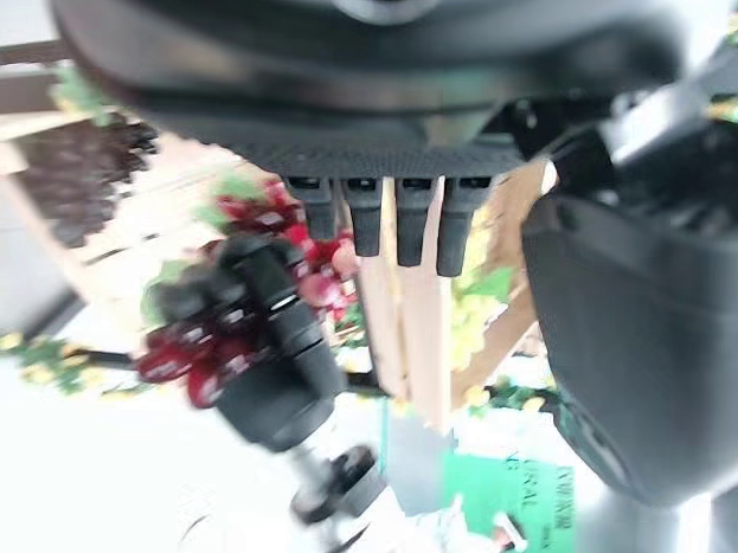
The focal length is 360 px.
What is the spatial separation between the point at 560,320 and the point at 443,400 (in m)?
0.396

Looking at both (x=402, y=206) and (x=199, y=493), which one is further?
(x=199, y=493)

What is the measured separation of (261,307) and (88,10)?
0.170 meters

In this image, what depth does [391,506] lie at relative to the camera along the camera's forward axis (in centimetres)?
26.8

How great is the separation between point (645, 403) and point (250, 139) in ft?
0.293

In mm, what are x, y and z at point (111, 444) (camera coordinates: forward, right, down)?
(911, -641, 421)

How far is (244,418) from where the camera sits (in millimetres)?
248

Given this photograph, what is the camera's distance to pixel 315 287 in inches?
11.32

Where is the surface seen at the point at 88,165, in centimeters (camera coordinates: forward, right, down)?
(40.5, -30.2, -12.0)

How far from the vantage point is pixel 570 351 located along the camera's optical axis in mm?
79

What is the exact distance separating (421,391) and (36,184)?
0.482 meters

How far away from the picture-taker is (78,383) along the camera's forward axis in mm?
636

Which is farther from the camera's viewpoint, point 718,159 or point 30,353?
point 30,353

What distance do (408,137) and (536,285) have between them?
0.150 ft

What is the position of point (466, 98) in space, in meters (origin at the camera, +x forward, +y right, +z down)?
(0.052, 0.014, -0.025)

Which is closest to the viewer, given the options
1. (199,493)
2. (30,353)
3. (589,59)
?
(589,59)

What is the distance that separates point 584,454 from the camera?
88 millimetres

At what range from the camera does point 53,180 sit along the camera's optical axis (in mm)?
392

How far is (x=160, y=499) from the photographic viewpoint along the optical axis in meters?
1.053

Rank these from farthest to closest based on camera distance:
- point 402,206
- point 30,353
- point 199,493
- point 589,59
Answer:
1. point 199,493
2. point 30,353
3. point 402,206
4. point 589,59

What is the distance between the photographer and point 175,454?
1.120m

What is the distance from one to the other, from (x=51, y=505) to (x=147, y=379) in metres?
0.893
